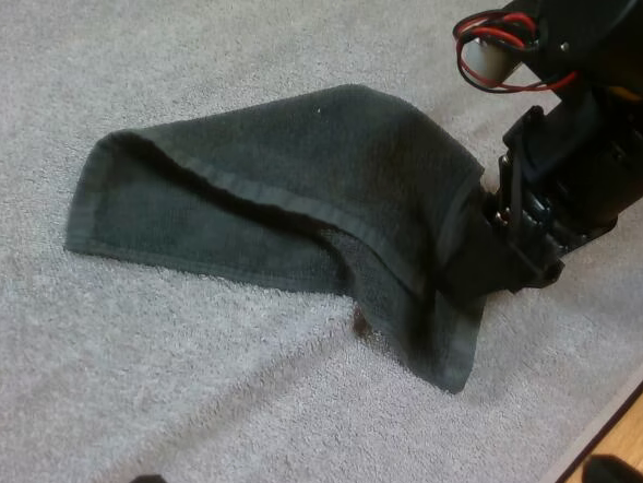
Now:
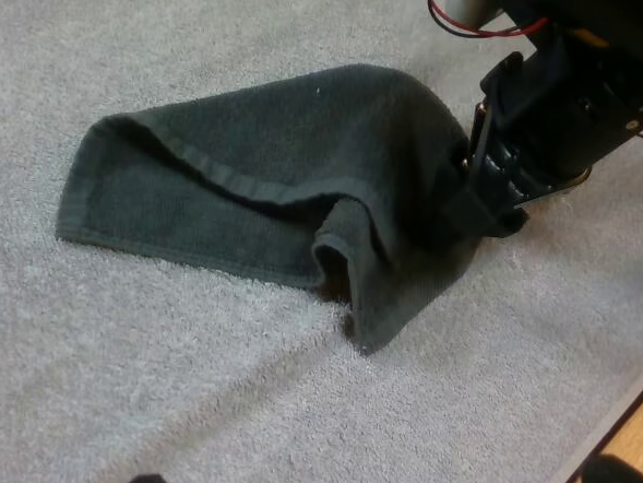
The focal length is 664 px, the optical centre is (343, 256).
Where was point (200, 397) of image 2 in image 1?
[200, 400]
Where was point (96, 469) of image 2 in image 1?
[101, 468]
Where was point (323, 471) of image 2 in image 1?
[319, 471]
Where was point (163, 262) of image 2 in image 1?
[165, 271]
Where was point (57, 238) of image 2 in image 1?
[64, 249]
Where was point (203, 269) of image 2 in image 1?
[204, 277]
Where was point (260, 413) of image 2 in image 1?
[258, 415]
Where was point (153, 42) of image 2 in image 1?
[157, 59]
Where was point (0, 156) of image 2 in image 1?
[10, 170]
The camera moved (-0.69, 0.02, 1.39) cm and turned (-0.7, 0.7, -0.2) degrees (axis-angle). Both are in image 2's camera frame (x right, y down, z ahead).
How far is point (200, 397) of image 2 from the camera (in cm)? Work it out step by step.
Same point in image 1: (200, 400)
Lens distortion: small
With the camera's turn undone = (200, 400) rotated by (0.7, -0.7, 0.2) degrees = (191, 391)
Disparity in x = 191 - 200 = -9 px, too small to triangulate
Depth ≈ 32.1 cm
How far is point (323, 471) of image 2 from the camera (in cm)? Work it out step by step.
Same point in image 1: (319, 471)
Lens distortion: small
With the camera's turn undone = (319, 471) rotated by (0.7, -0.7, 0.2) degrees = (310, 462)
Disparity in x = 310 - 323 = -13 px
Pixels from centre = 310 - 343 = -33 px
Depth = (focal length × move right - pixels from centre × move ahead) / disparity = (664 × (-0.69) - (-33) × 1.39) / (-13) = (-458.16 - (-45.87)) / (-13) = -412.29 / (-13) = 31.7 cm
